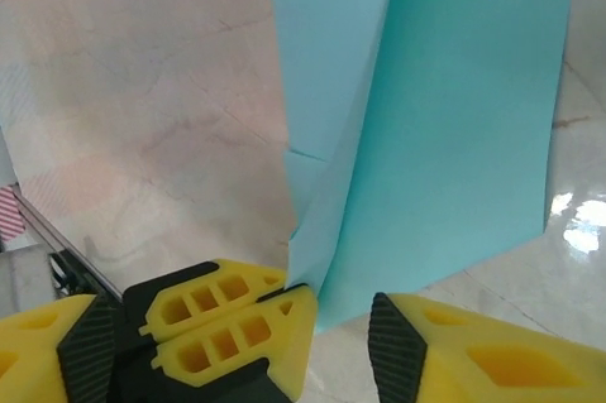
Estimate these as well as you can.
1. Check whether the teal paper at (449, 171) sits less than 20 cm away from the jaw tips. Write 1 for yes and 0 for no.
1
